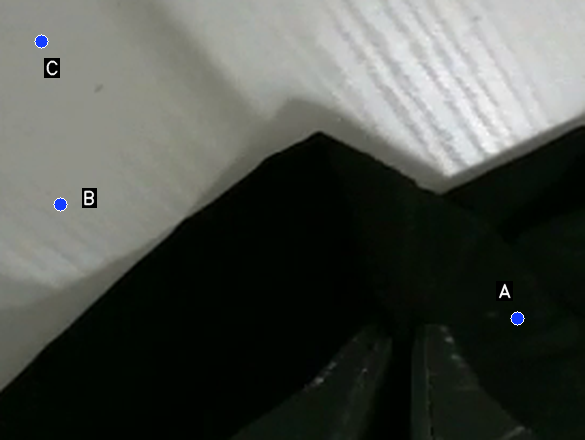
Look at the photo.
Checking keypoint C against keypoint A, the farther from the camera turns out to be keypoint A.
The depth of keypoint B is 170mm.
